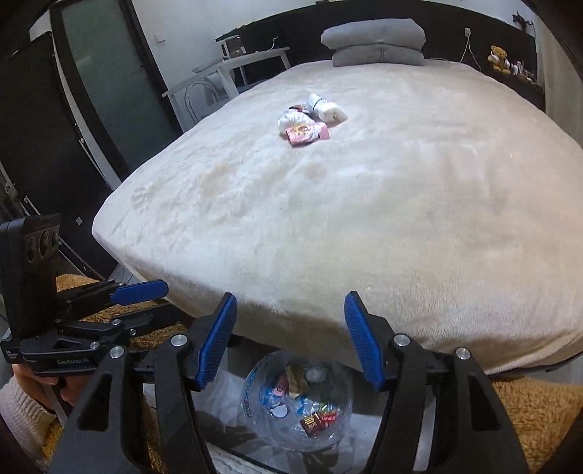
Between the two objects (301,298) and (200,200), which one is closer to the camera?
(301,298)

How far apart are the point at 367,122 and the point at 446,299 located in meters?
0.305

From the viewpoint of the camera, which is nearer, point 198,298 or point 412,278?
point 412,278

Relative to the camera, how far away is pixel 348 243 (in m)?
0.198

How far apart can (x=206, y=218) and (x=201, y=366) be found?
244 millimetres

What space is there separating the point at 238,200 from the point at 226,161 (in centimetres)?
10.7

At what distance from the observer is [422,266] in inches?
6.42

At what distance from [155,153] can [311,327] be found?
1659 millimetres

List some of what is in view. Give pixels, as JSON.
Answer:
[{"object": "clear bin liner", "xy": [251, 387]}]

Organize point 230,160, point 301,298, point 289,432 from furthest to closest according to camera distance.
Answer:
point 289,432 → point 230,160 → point 301,298

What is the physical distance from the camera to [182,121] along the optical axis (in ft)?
4.323

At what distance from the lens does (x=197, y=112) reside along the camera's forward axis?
4.604ft

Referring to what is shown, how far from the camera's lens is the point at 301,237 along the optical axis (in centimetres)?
21.9

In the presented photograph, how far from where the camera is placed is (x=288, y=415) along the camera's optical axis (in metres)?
0.429

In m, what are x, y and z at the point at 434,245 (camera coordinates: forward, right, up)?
(0.166, 0.127, -0.003)

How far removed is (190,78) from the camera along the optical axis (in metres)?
1.000

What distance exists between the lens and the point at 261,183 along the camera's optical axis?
10.87 inches

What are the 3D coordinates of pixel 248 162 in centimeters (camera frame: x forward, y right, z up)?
(32.4, -6.1, 12.1)
